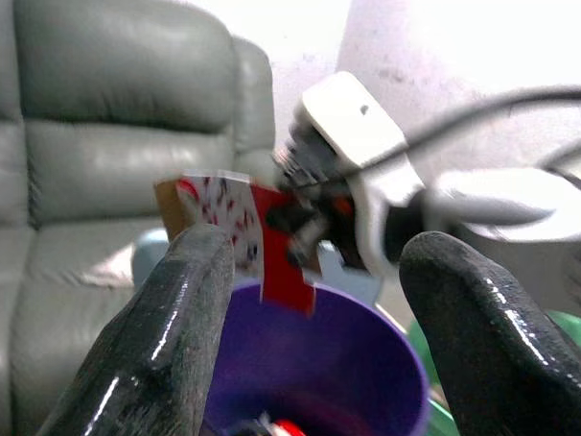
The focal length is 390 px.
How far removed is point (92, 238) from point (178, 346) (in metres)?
0.94

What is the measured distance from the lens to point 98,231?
92.3 cm

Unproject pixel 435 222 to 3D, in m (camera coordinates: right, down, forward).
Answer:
(0.072, 0.002, 0.195)

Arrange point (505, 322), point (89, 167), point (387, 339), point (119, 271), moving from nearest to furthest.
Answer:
point (505, 322), point (387, 339), point (119, 271), point (89, 167)

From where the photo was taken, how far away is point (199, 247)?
0.273ft

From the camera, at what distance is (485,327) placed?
6.6 centimetres

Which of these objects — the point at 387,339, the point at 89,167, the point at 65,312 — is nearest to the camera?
the point at 387,339

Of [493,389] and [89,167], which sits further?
[89,167]

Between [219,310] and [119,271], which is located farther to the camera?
[119,271]

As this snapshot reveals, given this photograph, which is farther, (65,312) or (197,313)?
(65,312)

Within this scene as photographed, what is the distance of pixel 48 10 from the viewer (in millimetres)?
918

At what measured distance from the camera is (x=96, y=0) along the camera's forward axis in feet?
3.15

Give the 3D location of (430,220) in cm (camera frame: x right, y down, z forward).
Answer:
(7.0, 0.1, 19.5)

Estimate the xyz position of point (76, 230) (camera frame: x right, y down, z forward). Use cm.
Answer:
(-50.2, 3.1, 91.8)

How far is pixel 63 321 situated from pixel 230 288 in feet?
2.24

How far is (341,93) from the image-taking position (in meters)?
0.21

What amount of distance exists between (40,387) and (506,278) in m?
0.73

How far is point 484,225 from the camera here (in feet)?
0.61

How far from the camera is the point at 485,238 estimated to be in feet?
0.60

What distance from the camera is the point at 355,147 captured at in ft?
0.66

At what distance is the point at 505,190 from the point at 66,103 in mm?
1053

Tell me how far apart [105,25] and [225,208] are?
848 millimetres

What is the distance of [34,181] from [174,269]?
106.5 cm
